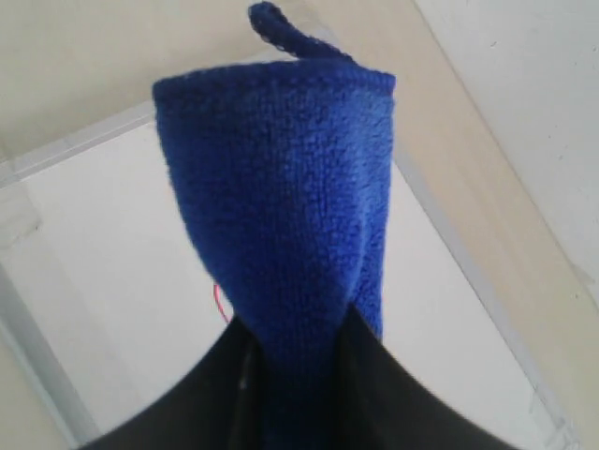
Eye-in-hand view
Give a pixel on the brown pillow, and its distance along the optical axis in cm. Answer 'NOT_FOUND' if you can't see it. NOT_FOUND
Which is farther out, the spot at (23, 66) or the spot at (412, 335)? Use a full sentence. Of the spot at (23, 66) and the spot at (412, 335), the one with the larger depth is the spot at (412, 335).
Which would the camera see as farther away: the blue cloth located at (280, 188) or the spot at (594, 114)? Use a full sentence. Answer 'NOT_FOUND' if you can't see it. As for the blue cloth located at (280, 188) and the spot at (594, 114), the farther away is the spot at (594, 114).
